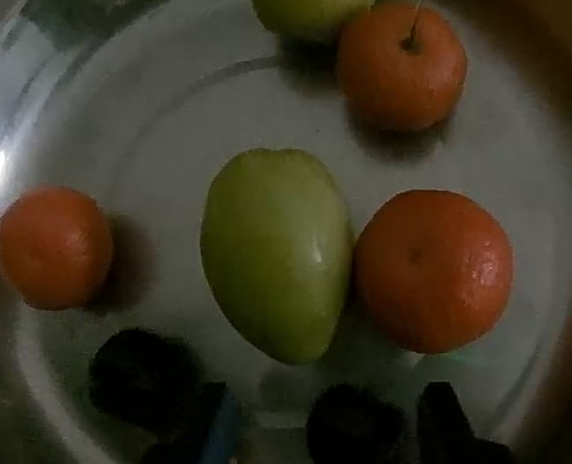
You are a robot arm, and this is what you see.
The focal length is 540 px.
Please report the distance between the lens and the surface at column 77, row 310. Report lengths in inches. ~6.5 in
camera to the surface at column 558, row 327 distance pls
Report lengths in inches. ~5.2 in
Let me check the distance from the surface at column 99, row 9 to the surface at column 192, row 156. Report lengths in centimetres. ~6.7 cm
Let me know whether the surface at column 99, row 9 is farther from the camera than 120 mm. yep
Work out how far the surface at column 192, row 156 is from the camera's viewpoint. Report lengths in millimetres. ~169 mm
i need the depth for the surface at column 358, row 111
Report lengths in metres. ~0.148 m
